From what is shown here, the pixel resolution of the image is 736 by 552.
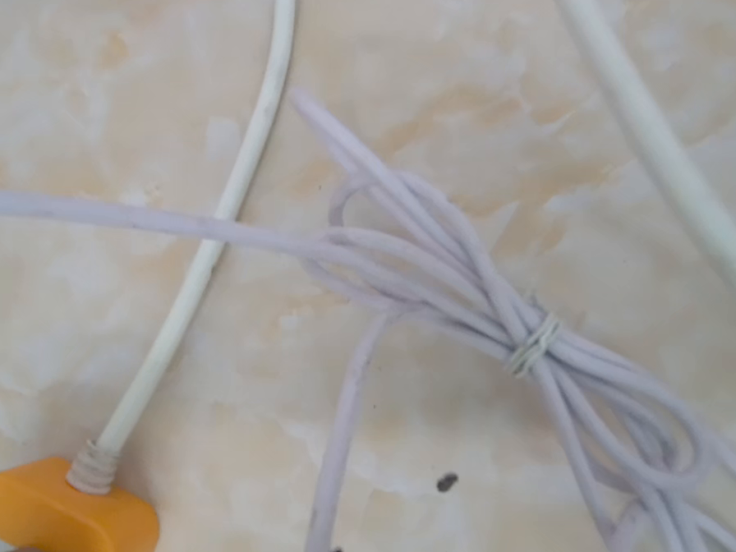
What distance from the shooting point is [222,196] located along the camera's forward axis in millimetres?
186

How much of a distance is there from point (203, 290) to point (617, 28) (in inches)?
6.30

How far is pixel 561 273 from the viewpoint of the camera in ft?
0.593

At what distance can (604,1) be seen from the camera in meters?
0.198

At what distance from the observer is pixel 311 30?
0.197m

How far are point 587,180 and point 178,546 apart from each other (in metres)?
0.170

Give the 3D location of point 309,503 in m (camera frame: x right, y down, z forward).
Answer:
(-0.019, 0.066, 0.168)

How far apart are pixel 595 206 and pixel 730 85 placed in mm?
57

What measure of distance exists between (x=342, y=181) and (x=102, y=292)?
0.090 metres

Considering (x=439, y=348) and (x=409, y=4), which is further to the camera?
(x=409, y=4)

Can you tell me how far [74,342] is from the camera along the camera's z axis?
178 mm

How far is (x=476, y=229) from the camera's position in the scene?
18.3 centimetres

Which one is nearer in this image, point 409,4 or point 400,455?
point 400,455

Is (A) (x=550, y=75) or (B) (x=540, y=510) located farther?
(A) (x=550, y=75)

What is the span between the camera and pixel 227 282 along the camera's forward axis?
7.12 inches

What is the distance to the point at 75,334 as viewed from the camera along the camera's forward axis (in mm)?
178

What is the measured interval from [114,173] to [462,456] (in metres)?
0.148

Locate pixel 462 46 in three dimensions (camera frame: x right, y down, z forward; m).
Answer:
(0.031, -0.073, 0.195)

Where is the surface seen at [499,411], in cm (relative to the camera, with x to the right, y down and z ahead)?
(3.9, 3.9, 17.3)

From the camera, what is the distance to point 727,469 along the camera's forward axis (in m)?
0.169

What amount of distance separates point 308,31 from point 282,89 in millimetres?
22
